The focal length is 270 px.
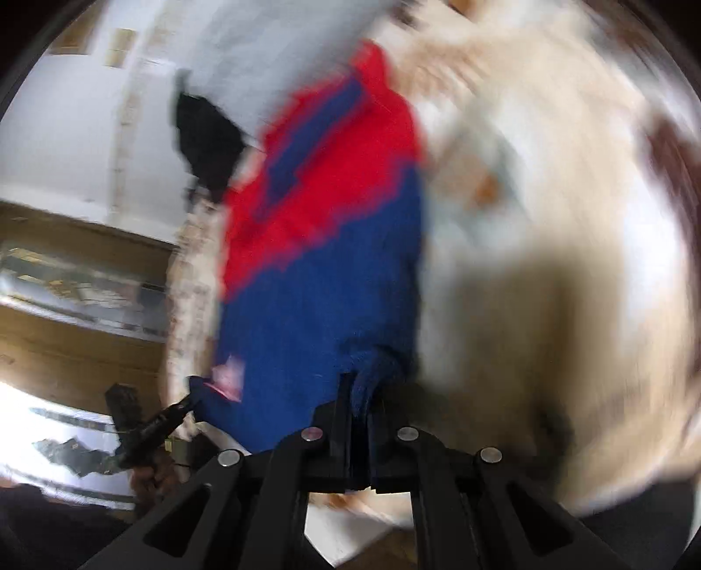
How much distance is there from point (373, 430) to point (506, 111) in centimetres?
17.7

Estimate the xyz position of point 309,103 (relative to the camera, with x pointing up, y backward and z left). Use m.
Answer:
(0.322, -0.329, 0.072)

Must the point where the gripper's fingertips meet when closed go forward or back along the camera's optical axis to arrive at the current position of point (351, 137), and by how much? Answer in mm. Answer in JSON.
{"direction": "forward", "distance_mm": 109}

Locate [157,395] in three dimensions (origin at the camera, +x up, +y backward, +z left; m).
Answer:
(-0.477, -1.127, 1.082)

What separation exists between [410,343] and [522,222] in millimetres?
88

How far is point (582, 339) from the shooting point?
82 millimetres

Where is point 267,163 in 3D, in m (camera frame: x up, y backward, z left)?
(0.239, -0.380, 0.145)

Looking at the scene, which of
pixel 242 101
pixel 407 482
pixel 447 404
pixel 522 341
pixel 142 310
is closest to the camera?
pixel 407 482

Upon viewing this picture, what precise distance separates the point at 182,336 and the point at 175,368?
0.111 meters

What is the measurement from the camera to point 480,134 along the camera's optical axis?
0.412ft

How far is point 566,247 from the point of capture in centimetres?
9.1

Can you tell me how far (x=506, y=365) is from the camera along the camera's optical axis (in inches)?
4.16

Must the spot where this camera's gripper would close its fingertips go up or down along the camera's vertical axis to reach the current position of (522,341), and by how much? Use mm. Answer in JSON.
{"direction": "up", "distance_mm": 22}

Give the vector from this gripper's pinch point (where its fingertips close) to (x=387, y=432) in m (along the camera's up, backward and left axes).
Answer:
(-0.005, 0.046, -0.010)

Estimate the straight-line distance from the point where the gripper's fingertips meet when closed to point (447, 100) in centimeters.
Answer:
20.7

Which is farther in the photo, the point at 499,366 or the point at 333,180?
the point at 333,180

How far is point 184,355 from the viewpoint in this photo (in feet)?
1.934

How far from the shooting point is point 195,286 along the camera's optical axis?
0.660 metres

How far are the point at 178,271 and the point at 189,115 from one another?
0.597 metres

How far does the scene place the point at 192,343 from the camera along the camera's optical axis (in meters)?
0.543

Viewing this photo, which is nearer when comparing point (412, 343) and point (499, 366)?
point (499, 366)

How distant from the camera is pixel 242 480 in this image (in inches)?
2.46

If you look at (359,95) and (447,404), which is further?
(359,95)

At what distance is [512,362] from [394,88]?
270mm

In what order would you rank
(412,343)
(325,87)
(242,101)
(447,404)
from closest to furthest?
(447,404)
(412,343)
(325,87)
(242,101)

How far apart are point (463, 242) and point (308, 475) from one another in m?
0.127

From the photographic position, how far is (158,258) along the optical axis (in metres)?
1.242
